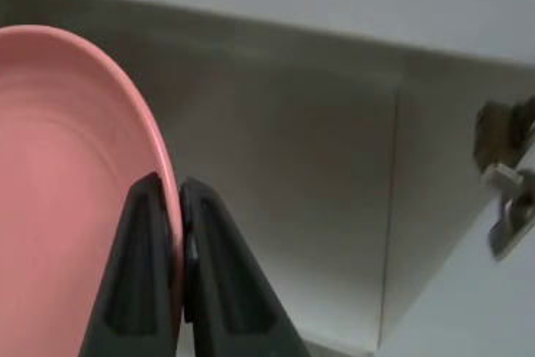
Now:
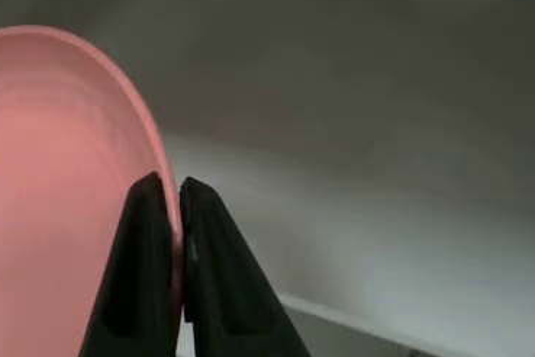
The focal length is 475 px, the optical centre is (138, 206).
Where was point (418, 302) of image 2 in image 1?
[313, 302]
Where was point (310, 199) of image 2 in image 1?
[264, 254]
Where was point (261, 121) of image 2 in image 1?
[239, 216]
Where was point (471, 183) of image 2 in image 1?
[339, 252]
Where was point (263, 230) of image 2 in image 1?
hidden
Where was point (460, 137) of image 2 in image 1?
[335, 231]
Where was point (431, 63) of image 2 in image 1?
[323, 196]
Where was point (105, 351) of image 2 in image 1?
on the gripper
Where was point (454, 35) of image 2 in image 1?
[335, 184]
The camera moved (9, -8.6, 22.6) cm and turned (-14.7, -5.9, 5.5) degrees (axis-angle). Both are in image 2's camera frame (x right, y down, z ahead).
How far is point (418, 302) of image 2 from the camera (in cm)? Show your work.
In image 1: (313, 302)
Lens distortion: small
Without the rotation = (313, 302) rotated by (14.7, 5.9, -5.5) degrees = (371, 160)
Disparity in y = 160 - 302 = -142 px
Pixels from centre = 160 - 206 = -46 px
Depth = (focal length × move down - pixels from centre × move ahead) / disparity = (475 × (-8.6) - (-46) × 22.6) / (-142) = (-4085 - (-1039.6)) / (-142) = -3045.4 / (-142) = 21.4 cm
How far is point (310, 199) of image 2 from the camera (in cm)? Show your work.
In image 1: (264, 254)
Lens distortion: small
Without the rotation = (264, 254) rotated by (14.7, 5.9, -5.5) degrees = (318, 116)
Disparity in y = 116 - 199 = -83 px
Pixels from centre = 116 - 206 = -90 px
Depth = (focal length × move down - pixels from centre × move ahead) / disparity = (475 × (-8.6) - (-90) × 22.6) / (-83) = (-4085 - (-2034)) / (-83) = -2051 / (-83) = 24.7 cm
